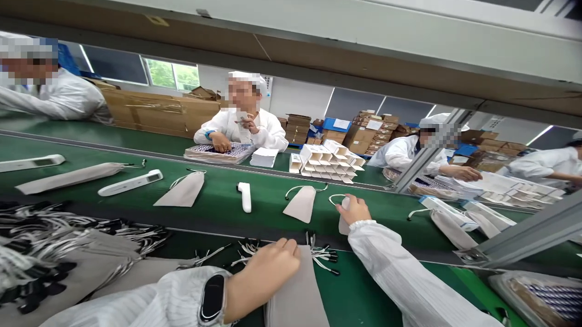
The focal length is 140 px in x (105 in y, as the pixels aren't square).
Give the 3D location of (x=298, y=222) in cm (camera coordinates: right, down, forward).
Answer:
(2.2, 21.4, 38.8)

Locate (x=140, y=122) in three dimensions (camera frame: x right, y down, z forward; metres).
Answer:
(-0.986, -0.361, 0.968)

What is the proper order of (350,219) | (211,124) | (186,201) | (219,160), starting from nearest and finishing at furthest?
1. (350,219)
2. (186,201)
3. (219,160)
4. (211,124)

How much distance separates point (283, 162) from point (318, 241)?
0.655 m

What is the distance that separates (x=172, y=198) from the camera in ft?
1.309

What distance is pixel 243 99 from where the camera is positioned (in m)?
0.853

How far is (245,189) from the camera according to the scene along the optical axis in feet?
1.533

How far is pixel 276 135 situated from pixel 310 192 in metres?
0.572

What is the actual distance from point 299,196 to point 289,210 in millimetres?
74

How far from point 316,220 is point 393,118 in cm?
391.6

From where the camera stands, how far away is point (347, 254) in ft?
1.008

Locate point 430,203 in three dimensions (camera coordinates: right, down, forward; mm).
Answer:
(564, 215, 561)

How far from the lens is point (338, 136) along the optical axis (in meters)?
3.226

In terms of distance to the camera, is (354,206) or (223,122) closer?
(354,206)

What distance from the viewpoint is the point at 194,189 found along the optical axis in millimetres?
444

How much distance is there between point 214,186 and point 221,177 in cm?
6.5

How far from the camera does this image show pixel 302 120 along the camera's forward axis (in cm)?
330.1

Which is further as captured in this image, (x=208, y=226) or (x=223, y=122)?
(x=223, y=122)

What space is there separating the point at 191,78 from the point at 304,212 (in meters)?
9.760

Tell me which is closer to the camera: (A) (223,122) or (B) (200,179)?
(B) (200,179)

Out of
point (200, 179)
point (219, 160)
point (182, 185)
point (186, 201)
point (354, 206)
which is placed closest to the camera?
point (354, 206)

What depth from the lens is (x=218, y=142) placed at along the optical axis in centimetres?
70.1

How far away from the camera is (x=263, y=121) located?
90.9cm
